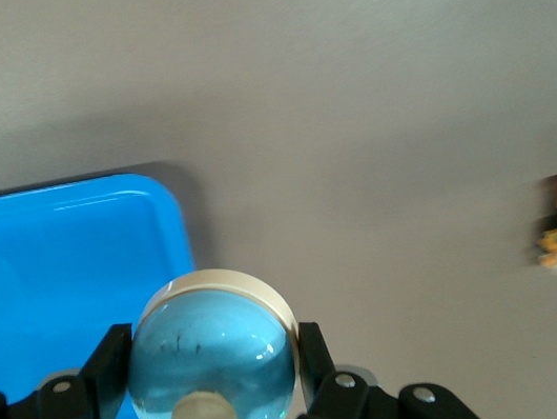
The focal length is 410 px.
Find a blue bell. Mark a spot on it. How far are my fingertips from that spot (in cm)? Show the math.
Where the fingertips would meet: pixel (214, 339), depth ~ 16.4 cm
Blue bell: pixel (211, 364), depth ~ 12.3 cm
Ahead = object depth - fingertip depth = 12.3 - 16.4 = -4.1 cm
Right of the fingertips ~ 0.2 cm
Down from the fingertips ~ -0.7 cm
Straight-line distance = sqrt(ahead**2 + right**2 + down**2) = sqrt((-4.1)**2 + 0.2**2 + (-0.7)**2) = 4.2 cm
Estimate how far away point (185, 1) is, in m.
0.28
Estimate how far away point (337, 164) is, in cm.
32.2
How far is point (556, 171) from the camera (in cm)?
32.4
